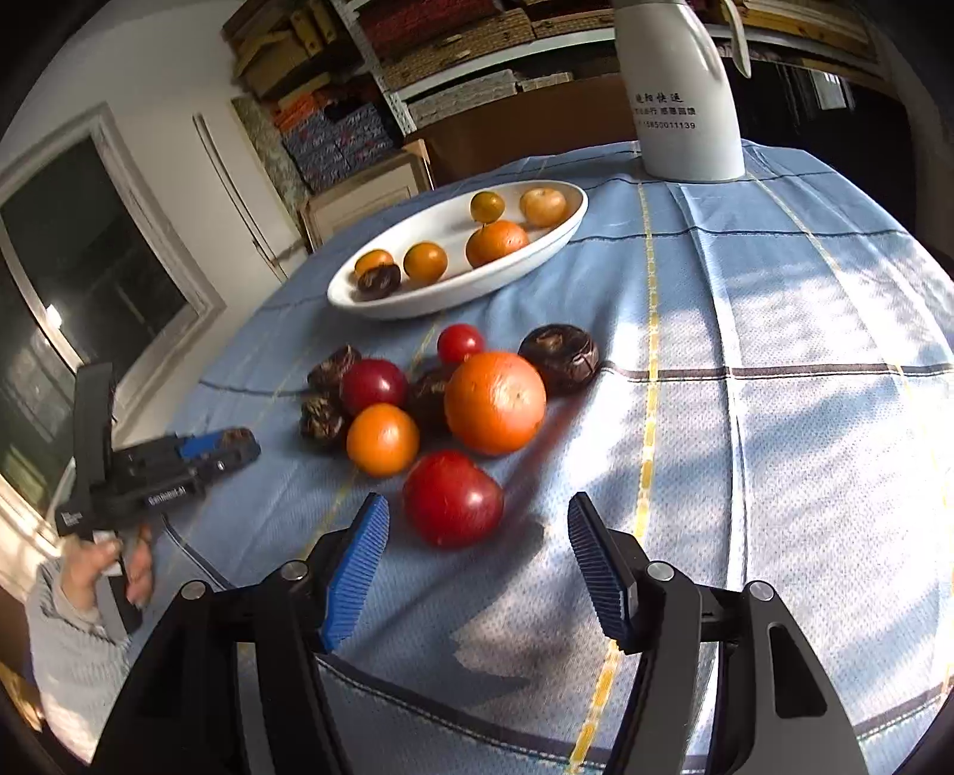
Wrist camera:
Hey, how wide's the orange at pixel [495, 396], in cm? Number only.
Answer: 4.3
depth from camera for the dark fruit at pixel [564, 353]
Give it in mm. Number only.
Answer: 171
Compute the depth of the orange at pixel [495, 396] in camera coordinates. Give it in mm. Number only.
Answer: 146
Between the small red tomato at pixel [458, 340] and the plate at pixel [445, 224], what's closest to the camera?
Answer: small red tomato
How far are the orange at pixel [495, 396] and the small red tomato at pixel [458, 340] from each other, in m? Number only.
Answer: 0.070
